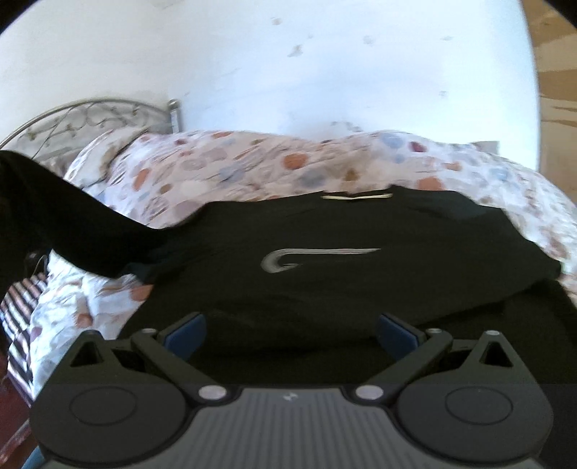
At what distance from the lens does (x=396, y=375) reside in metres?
0.062

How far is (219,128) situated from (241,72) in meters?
0.412

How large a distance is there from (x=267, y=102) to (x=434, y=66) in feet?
3.270

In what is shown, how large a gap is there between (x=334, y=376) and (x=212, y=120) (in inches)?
71.39

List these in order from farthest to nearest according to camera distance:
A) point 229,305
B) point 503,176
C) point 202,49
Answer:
point 202,49
point 503,176
point 229,305

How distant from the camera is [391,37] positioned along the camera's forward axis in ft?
3.314

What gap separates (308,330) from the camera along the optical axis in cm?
22.6

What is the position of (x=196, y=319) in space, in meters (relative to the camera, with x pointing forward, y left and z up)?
(0.116, 0.044, -0.031)

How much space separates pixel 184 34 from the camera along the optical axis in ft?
4.363

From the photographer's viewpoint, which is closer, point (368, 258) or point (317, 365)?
point (317, 365)

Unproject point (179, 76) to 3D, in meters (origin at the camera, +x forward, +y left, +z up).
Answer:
(1.507, 0.820, 1.266)

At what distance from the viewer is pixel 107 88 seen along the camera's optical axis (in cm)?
108.9

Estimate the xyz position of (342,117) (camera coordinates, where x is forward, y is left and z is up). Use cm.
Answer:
(133.3, -28.0, 74.2)

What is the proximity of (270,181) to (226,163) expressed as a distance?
0.130 metres

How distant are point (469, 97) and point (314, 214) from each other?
1.295m

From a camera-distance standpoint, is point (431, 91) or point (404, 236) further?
point (431, 91)

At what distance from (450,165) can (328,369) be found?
0.561 m

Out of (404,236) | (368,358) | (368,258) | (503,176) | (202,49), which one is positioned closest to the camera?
(368,358)

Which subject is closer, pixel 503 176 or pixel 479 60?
pixel 503 176

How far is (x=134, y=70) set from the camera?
48.51 inches

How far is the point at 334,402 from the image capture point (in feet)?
0.171

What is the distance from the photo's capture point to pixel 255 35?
1.229m

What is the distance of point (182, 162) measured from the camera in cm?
58.0
